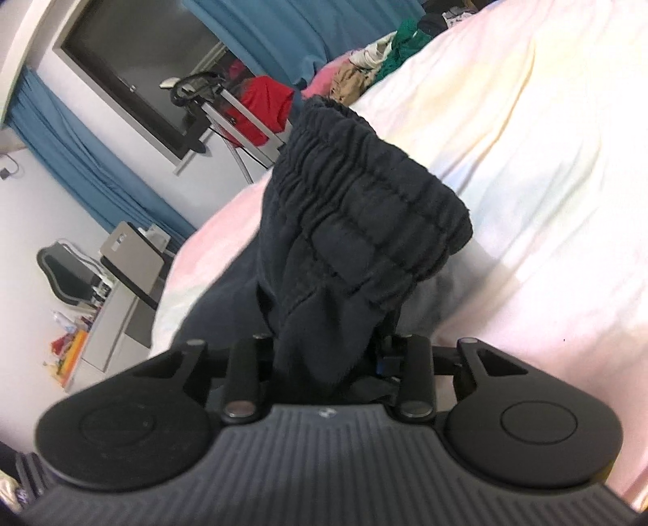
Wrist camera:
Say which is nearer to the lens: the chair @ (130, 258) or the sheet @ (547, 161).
the sheet
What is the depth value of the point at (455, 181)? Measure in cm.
23.7 cm
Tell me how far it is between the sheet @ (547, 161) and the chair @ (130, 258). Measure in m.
1.795 m
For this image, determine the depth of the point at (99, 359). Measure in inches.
43.0 in
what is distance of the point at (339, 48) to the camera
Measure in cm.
130.4 cm
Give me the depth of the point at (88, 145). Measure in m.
1.585 m
